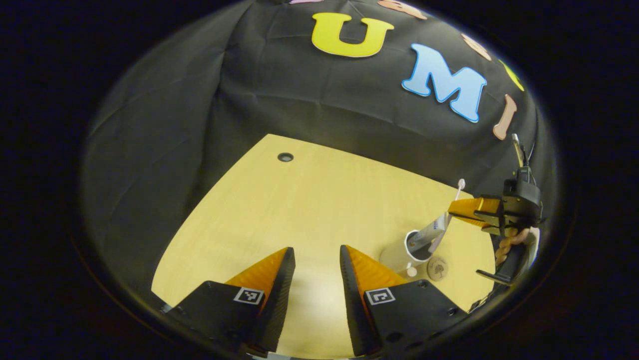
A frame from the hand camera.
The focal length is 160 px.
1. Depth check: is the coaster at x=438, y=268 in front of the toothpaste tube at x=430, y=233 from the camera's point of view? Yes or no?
no
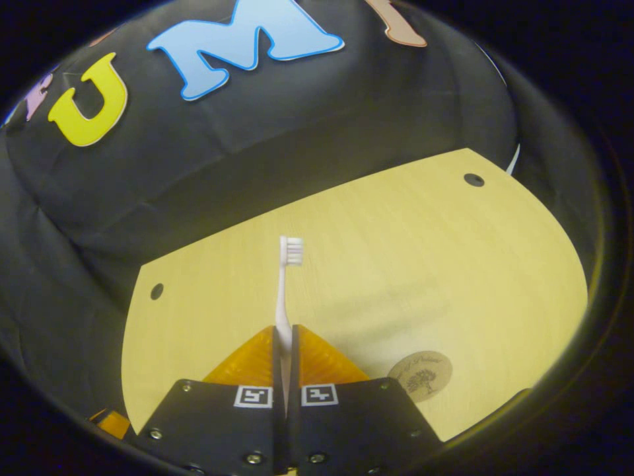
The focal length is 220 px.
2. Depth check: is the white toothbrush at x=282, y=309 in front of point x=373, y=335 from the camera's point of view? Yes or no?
yes
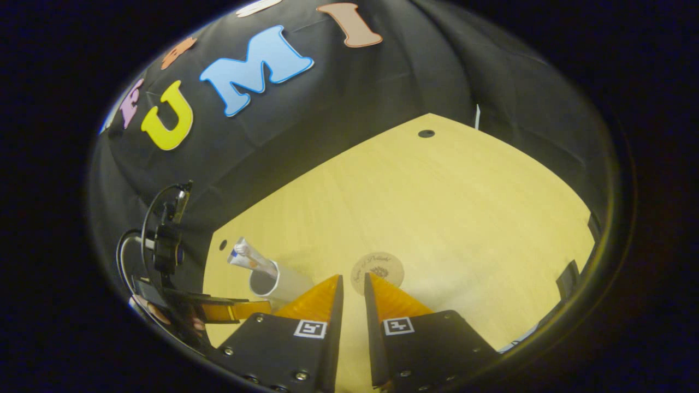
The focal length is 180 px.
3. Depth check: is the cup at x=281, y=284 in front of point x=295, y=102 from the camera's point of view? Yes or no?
yes
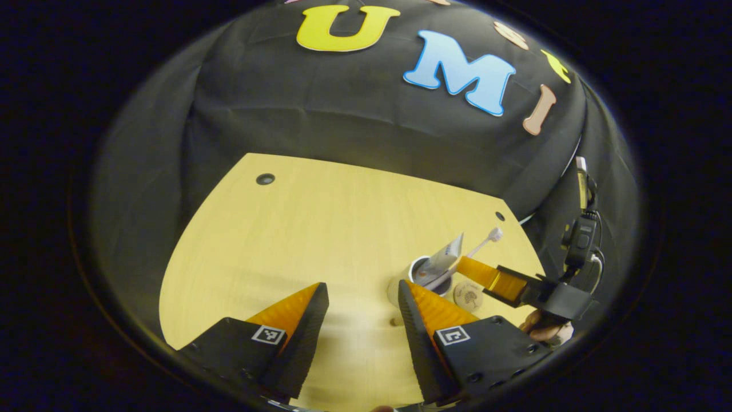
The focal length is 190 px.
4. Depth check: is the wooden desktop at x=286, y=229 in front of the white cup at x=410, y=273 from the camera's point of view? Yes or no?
no
